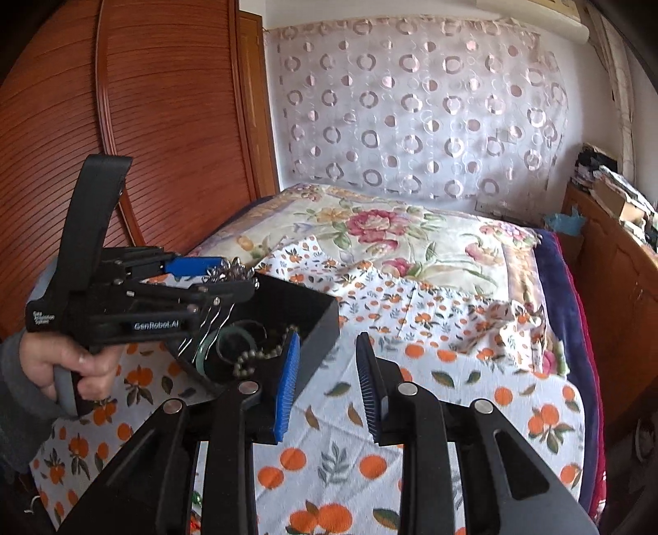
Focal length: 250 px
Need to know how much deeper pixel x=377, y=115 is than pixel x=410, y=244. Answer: 2.3 feet
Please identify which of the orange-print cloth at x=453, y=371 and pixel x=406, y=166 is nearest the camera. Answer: the orange-print cloth at x=453, y=371
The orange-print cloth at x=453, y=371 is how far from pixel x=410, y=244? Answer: 2.5 feet
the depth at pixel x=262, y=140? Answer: 6.3 feet
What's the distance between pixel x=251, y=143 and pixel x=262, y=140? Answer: 3.0 feet
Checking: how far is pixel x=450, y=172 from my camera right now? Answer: 5.3 feet
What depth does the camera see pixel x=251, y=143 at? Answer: 3.8 feet
